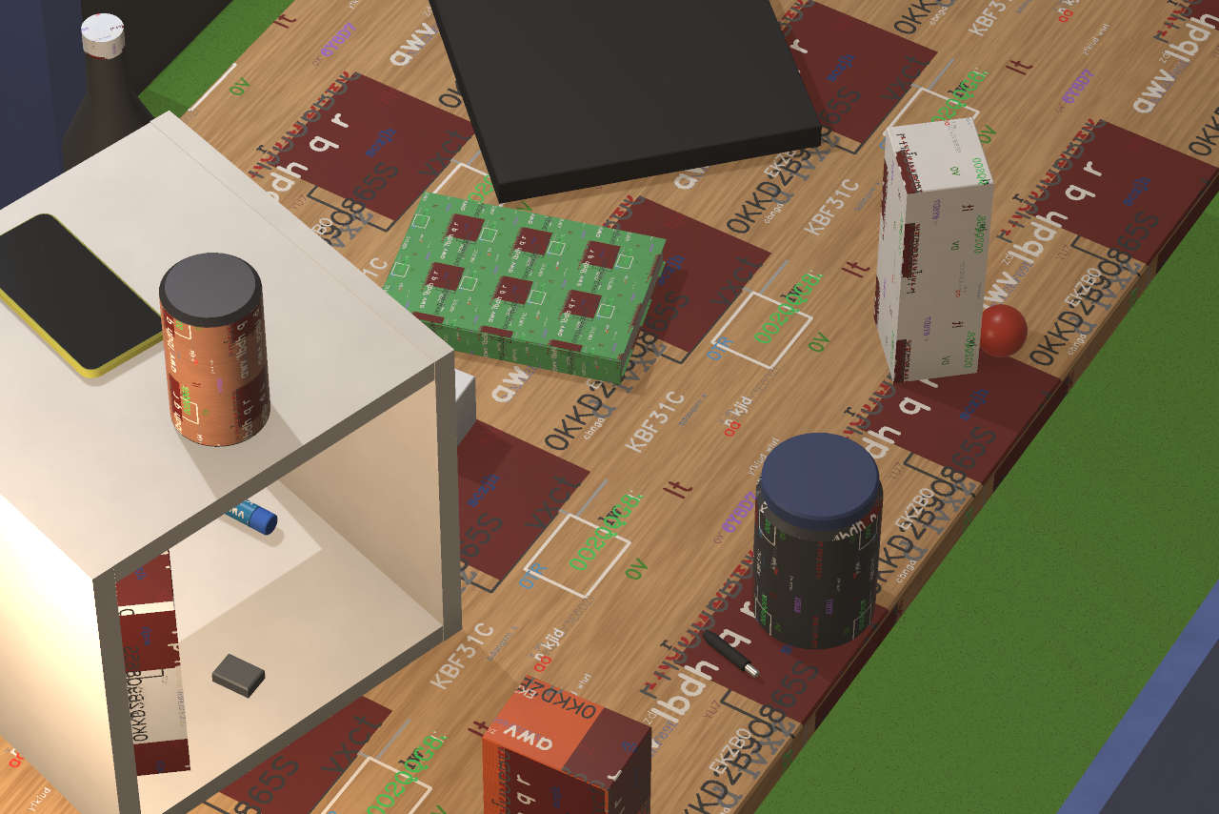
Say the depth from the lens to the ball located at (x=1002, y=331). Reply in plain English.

About 3.51 m from the camera.

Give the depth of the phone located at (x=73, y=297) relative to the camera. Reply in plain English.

Depth: 3.16 m.

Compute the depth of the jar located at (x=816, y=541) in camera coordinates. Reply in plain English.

Looks like 3.25 m.

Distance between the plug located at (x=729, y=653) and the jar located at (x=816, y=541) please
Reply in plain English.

0.13 m

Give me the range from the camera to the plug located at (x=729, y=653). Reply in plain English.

It's about 3.33 m away.

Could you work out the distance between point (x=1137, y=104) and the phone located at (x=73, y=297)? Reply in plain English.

About 0.97 m.

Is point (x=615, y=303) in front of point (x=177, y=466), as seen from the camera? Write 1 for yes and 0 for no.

0

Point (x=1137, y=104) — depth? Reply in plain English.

Roughly 3.72 m.

